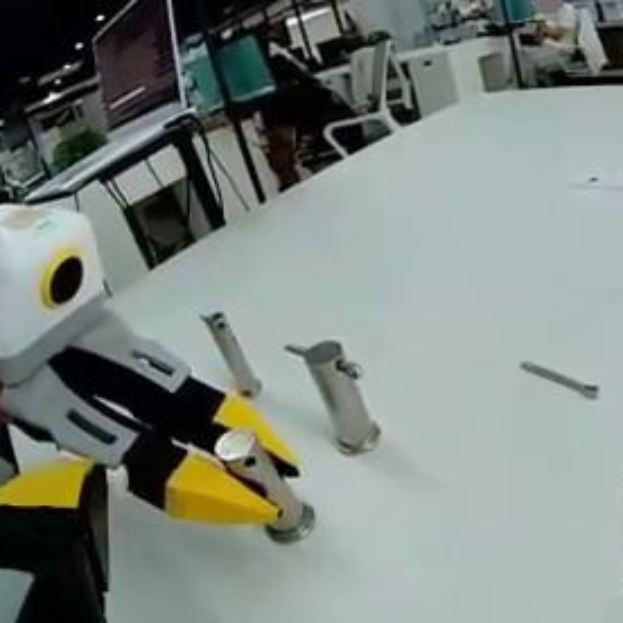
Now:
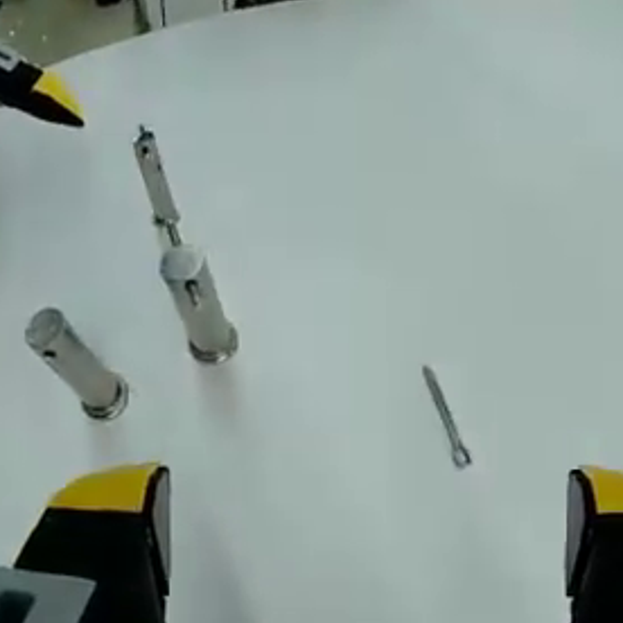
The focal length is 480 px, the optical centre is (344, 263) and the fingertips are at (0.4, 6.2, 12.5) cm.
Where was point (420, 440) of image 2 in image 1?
[550, 402]
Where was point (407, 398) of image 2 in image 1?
[522, 386]
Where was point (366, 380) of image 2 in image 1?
[489, 393]
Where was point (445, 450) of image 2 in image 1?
[574, 395]
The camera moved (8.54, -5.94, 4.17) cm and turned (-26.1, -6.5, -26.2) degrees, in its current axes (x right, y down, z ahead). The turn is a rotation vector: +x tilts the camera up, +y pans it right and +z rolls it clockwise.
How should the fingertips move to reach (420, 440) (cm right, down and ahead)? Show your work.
In image 1: (550, 402)
Lens distortion: too large to triangulate
Depth: about 19.7 cm
Right of the camera: about 3.3 cm
Down from the camera: about 7.7 cm
From the fingertips = (right, down, depth) - fingertips = (3.3, 7.7, 19.7) - (0.4, 6.2, 12.5) = (2.9, 1.5, 7.2) cm
Between the fingers? no
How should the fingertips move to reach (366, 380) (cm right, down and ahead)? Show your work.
In image 1: (489, 393)
Lens distortion: small
With the camera's turn undone = (489, 393) rotated by (26.1, 6.5, 26.2) degrees = (518, 241)
Disparity in x = 518 - 366 = 152 px
Pixels from centre = 518 - 344 = 174 px
Depth = (focal length * move right - pixels from centre * move ahead) / disparity = (480 * 8.54 - 174 * 4.17) / 152 = (4099.2 - 725.58) / 152 = 3373.62 / 152 = 22.2 cm
Right of the camera = (x - centre x) * depth / focal length = (366 - 344) * 22.2 / 480 = 1.0 cm
Down from the camera = (y - centre y) * depth / focal length = (380 - 263) * 22.2 / 480 = 5.4 cm
From the fingertips = (right, down, depth) - fingertips = (1.0, 5.4, 22.2) - (0.4, 6.2, 12.5) = (0.6, -0.8, 9.7) cm
Between the fingers? no
